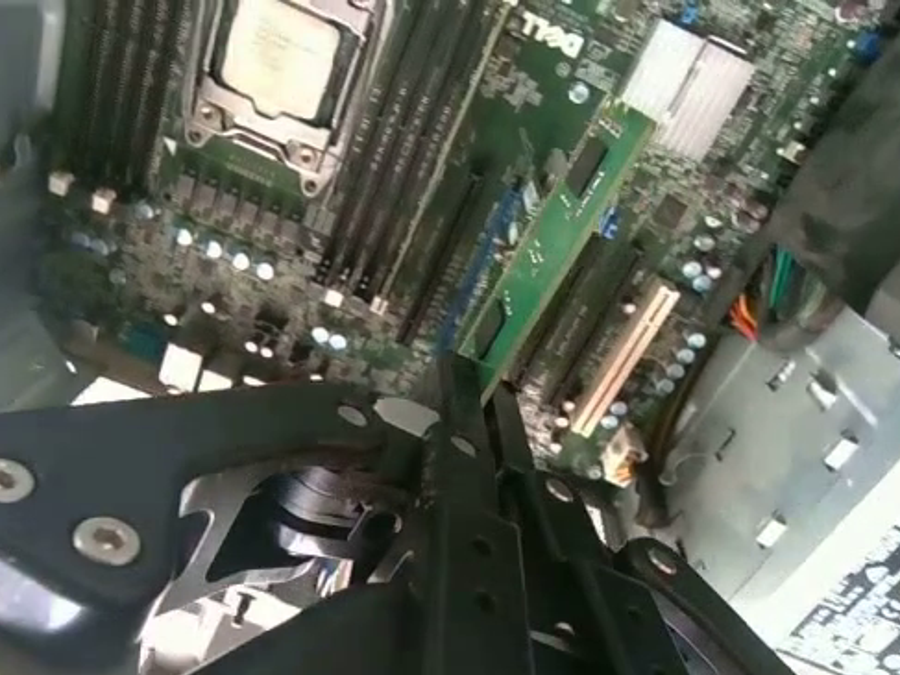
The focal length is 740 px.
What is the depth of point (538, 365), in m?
0.37
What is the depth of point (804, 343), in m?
0.29
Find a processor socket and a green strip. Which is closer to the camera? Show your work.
Processor socket: at (287, 65), depth ≈ 30.5 cm
Green strip: at (566, 220), depth ≈ 15.8 cm
Compare the depths: 15.8 < 30.5
Answer: green strip
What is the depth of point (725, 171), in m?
0.32
